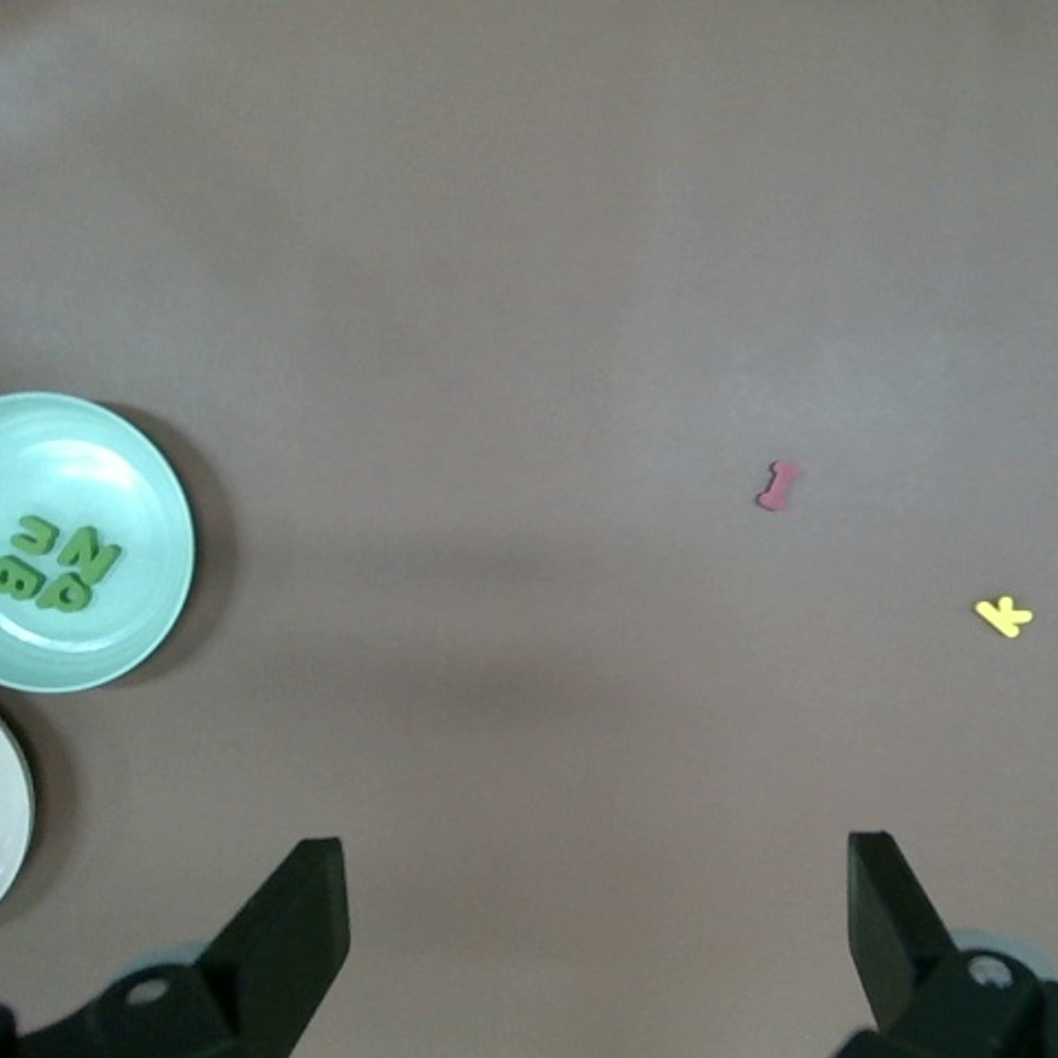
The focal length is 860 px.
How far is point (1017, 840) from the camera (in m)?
0.592
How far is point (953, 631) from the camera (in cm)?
58.2
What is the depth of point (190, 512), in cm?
58.1
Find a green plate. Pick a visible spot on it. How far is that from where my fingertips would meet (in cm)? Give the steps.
Where the fingertips would meet: at (598, 843), depth ≈ 16.4 cm
Green plate: at (69, 530), depth ≈ 57.7 cm
Ahead = object depth − fingertip depth = 57.7 − 16.4 = 41.3 cm
Right of the fingertips ≈ -38.9 cm
Down from the fingertips ≈ -6.2 cm
Distance = √(ahead² + right² + down²) = √(41.3² + (-38.9)² + (-6.2)²) = 57.1 cm
